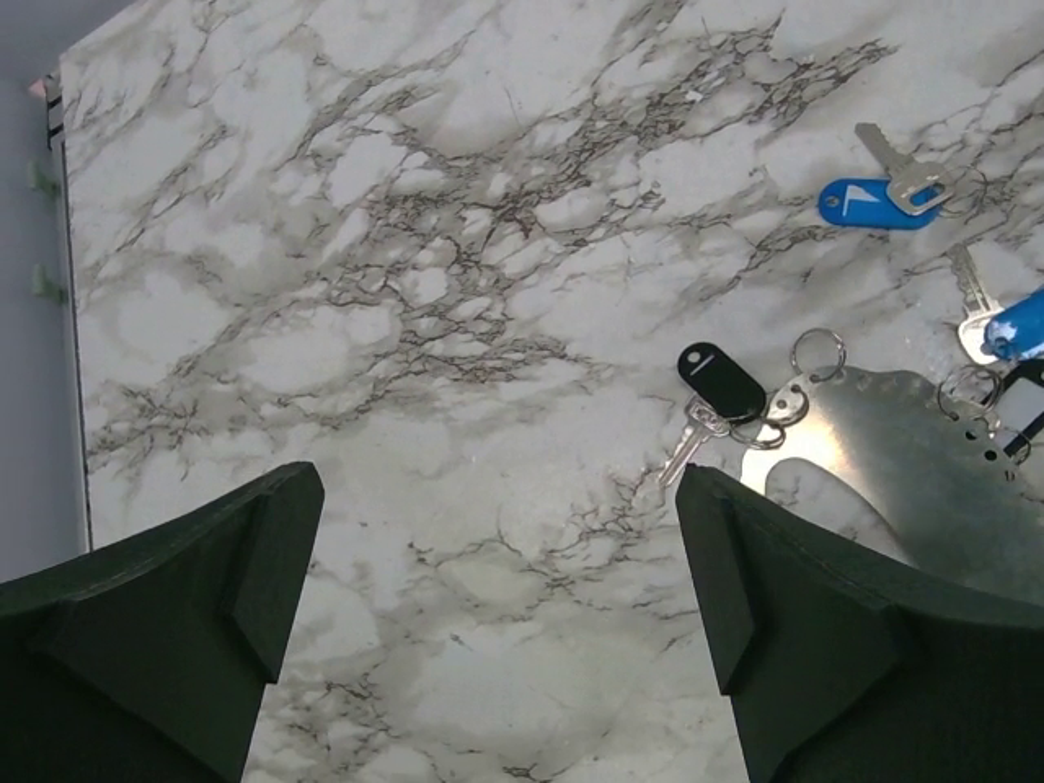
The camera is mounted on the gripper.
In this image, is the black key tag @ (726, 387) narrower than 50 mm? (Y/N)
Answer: Y
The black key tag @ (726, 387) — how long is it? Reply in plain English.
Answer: I make the black key tag @ (726, 387) about 47 mm.
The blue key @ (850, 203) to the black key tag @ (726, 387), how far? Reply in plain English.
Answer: It comes to 101 mm.
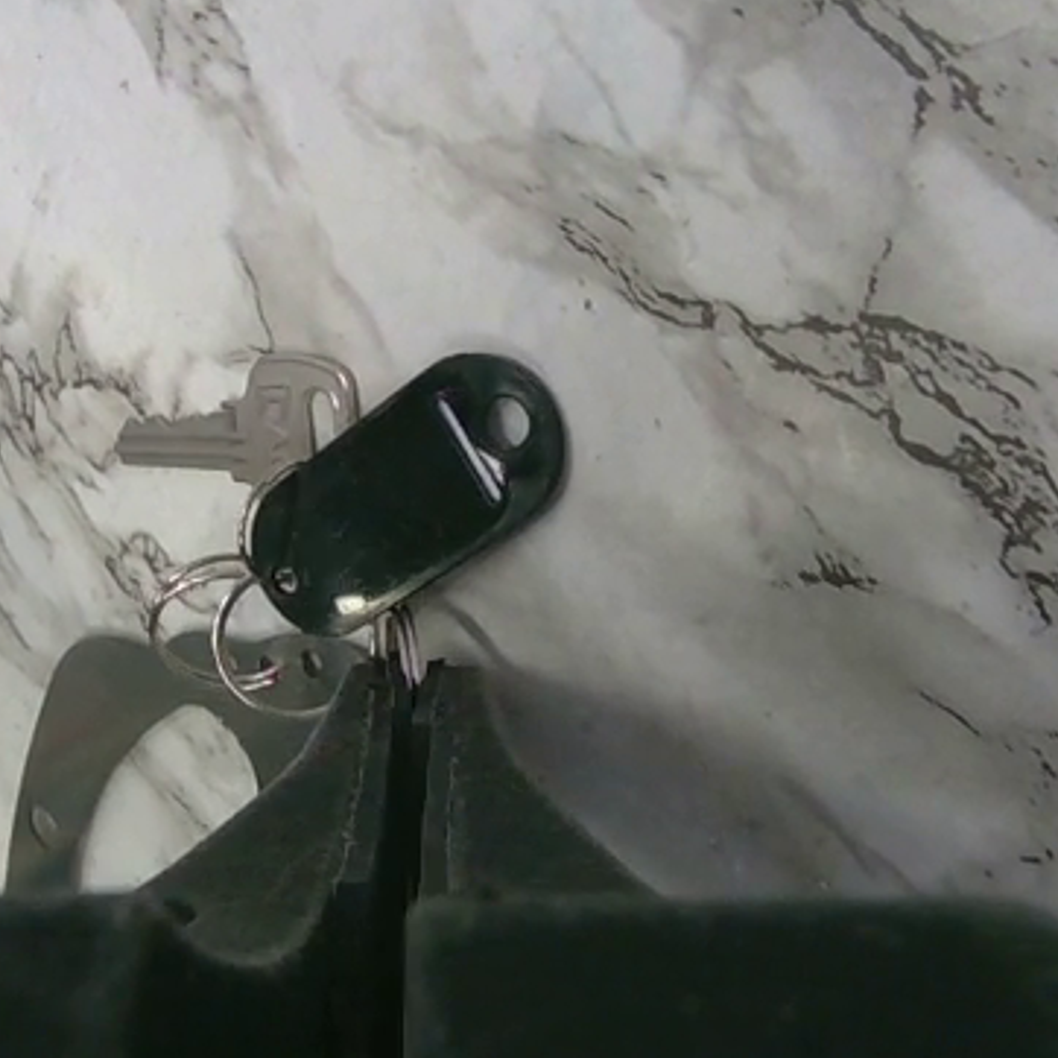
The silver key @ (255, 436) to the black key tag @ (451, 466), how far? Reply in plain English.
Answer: It comes to 40 mm.
